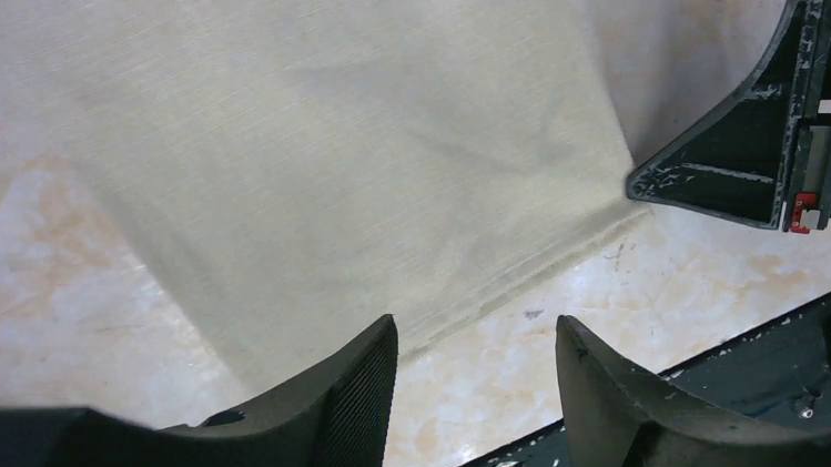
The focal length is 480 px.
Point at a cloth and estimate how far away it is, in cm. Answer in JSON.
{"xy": [350, 158], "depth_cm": 24.7}
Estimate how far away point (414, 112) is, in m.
0.249
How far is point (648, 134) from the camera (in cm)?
28.3
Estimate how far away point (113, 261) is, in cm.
23.3
